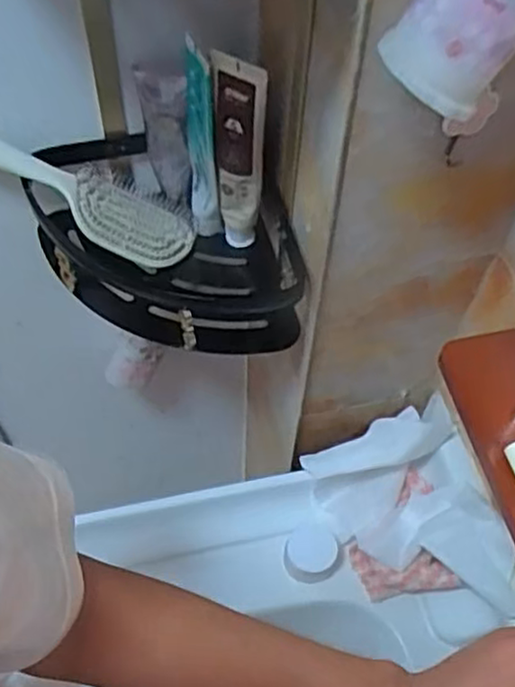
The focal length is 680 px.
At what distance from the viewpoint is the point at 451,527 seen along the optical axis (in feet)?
2.035

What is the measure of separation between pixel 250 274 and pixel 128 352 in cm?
21.8

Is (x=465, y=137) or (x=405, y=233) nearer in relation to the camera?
(x=465, y=137)

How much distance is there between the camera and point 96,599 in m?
0.398

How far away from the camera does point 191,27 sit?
54.7 cm

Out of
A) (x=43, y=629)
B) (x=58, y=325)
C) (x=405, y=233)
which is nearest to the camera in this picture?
(x=43, y=629)

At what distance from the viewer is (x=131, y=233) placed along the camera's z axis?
649 millimetres

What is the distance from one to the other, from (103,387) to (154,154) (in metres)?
0.349

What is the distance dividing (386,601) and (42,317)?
0.491m

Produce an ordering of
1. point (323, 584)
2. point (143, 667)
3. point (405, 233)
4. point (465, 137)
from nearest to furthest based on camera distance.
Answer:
point (143, 667) → point (465, 137) → point (405, 233) → point (323, 584)

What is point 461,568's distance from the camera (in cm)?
61.9

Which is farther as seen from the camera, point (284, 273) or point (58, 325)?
point (58, 325)

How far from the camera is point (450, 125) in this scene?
0.466m

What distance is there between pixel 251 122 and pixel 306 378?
0.771 feet

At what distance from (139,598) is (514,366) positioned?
12.50 inches

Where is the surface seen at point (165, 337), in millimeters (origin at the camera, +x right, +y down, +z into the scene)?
(-81, -2, 610)

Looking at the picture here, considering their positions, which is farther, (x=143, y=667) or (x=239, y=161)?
(x=239, y=161)

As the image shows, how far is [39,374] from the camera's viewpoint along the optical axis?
89.0 centimetres

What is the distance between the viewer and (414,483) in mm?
707

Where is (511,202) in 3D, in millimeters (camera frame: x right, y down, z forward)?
(193, -102, 547)

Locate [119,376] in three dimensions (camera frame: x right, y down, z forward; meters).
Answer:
(-0.170, 0.044, 0.841)

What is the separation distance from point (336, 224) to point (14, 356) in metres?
0.499

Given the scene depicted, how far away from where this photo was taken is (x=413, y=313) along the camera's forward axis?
630 millimetres
